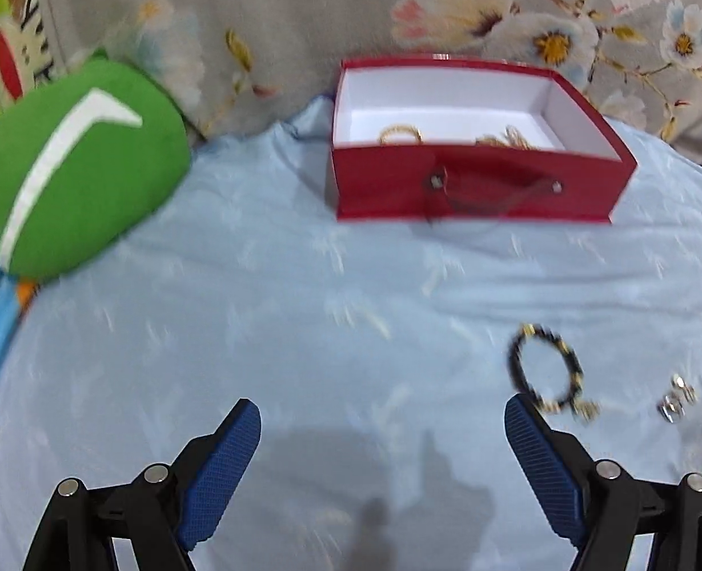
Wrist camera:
- What is the true 3D distance from the point at (385, 53) to the point at (528, 341)?
(A) 713 millimetres (B) 1161 millimetres (C) 438 millimetres
- (C)
- What is the true 3D distance from the point at (457, 122) to the point at (556, 178)?
(A) 98 millimetres (B) 469 millimetres (C) 45 millimetres (D) 215 millimetres
- (D)
- What is the true 3D distance from the point at (449, 348) to the point at (534, 303)?
(A) 380 millimetres (B) 182 millimetres (C) 87 millimetres
- (C)
- Is the point at (262, 154) further away from the camera than the point at (449, 348)?
(A) No (B) Yes
- (B)
- hey which is further back, the point at (534, 303) or the point at (385, 53)
(A) the point at (534, 303) (B) the point at (385, 53)
- (B)
- Is the point at (556, 178) nearer than 100 millimetres to the camera or not?
(A) No (B) Yes
- (A)
